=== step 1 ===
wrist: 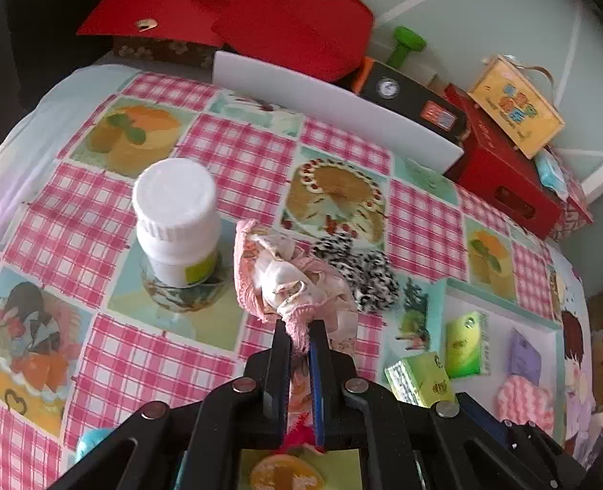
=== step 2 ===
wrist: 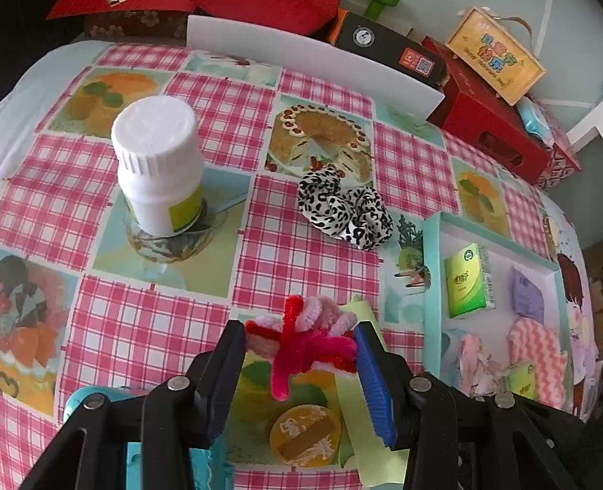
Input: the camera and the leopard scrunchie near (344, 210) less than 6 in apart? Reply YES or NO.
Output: NO.
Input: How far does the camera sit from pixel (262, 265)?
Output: About 8.8 in.
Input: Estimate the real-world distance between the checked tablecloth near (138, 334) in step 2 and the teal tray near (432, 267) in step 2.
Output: About 9.7 in.
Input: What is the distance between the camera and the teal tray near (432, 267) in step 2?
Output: About 9.7 in.
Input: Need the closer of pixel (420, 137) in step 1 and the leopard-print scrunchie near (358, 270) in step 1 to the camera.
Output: The leopard-print scrunchie near (358, 270) in step 1.
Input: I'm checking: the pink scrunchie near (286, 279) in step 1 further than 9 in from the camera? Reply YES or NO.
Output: NO.
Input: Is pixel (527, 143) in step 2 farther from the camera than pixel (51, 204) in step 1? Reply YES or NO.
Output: YES.
